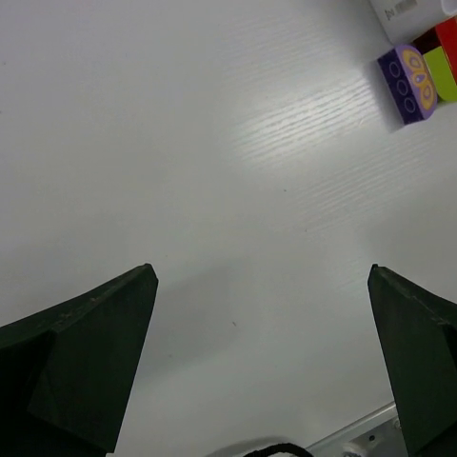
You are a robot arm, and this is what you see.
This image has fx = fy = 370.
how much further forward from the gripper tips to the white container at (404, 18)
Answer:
Approx. 228mm.
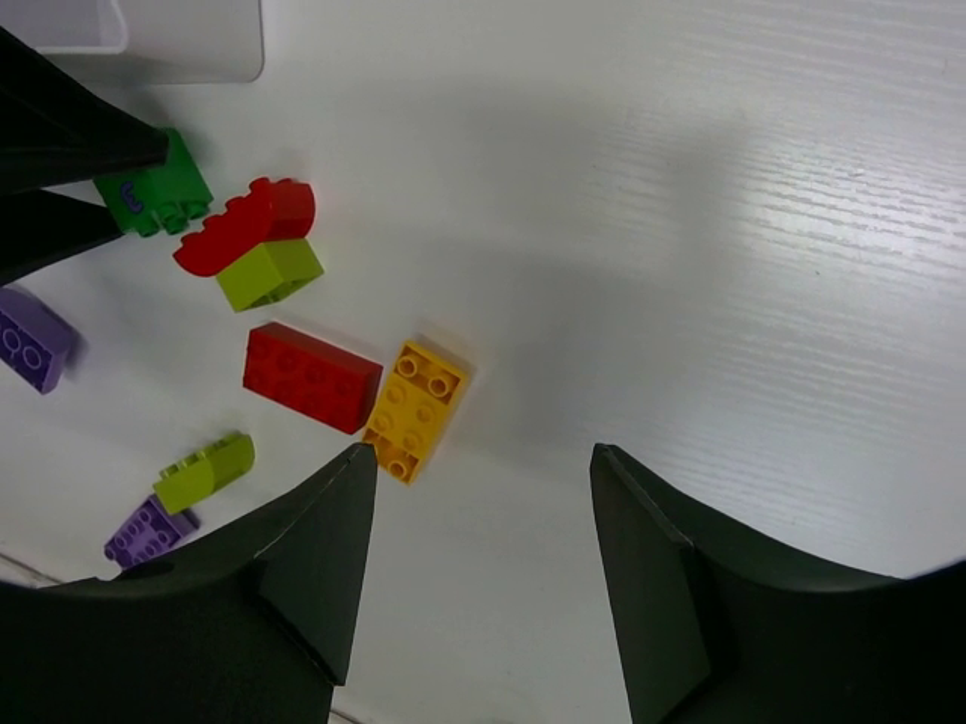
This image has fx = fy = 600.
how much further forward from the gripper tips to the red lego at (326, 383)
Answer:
Approx. 94mm.
